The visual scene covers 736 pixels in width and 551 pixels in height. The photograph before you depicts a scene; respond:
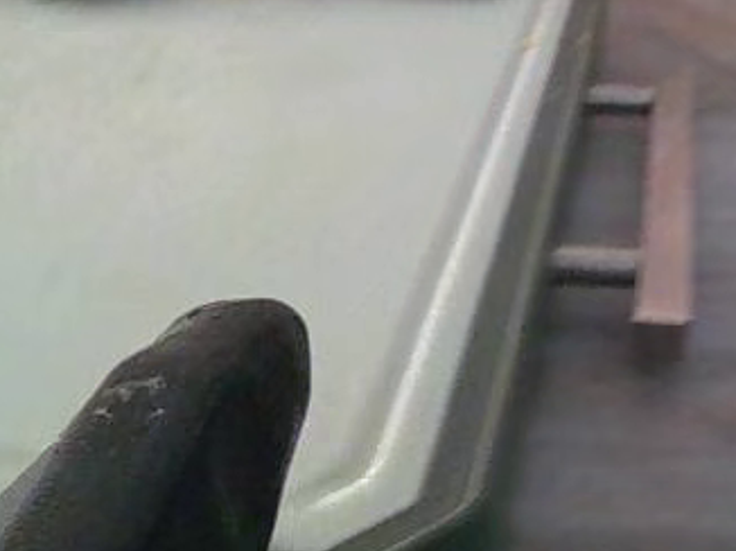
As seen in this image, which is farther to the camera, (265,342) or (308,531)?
(308,531)

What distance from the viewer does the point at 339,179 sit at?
0.223 m

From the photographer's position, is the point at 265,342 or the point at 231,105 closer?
the point at 265,342

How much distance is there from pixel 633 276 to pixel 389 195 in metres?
0.059

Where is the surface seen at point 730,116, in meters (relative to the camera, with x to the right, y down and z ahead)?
(0.112, -0.049, 0.273)

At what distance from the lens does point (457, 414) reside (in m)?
0.154

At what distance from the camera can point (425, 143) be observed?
23.4cm

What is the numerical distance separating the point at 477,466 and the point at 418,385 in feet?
0.072

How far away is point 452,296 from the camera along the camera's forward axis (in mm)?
181

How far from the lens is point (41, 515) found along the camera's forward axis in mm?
65

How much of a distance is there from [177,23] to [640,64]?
6.09 inches

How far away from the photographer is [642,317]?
180mm

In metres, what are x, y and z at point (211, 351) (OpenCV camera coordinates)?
(-0.013, 0.007, 0.084)

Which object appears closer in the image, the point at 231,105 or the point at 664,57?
the point at 231,105

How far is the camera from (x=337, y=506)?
141 millimetres

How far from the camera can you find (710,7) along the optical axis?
0.304 meters

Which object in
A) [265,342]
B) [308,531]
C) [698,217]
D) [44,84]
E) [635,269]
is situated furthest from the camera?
[44,84]

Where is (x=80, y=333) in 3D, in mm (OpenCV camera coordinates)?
(-53, 11, 184)

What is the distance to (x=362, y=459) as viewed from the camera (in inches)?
5.87

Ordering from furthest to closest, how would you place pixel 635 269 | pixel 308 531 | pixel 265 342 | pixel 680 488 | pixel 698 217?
1. pixel 698 217
2. pixel 635 269
3. pixel 680 488
4. pixel 308 531
5. pixel 265 342

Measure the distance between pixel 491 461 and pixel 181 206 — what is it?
106 millimetres

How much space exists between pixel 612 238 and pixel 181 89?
0.426ft

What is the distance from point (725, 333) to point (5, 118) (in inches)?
7.73
